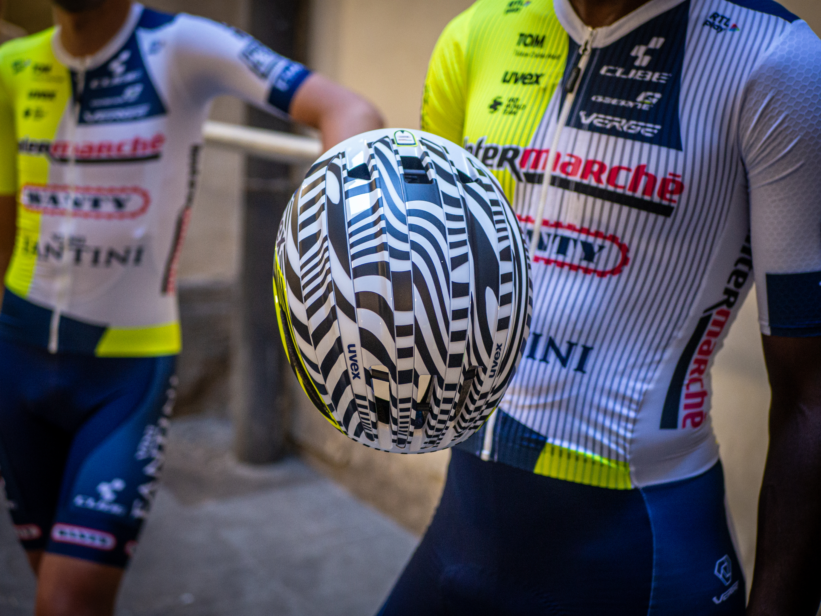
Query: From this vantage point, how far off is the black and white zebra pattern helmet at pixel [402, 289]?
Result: 1.00 meters
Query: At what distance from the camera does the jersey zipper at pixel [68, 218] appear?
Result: 1.52 meters
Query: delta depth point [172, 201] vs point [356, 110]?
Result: 0.20 meters
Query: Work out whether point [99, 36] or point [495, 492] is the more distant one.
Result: point [99, 36]
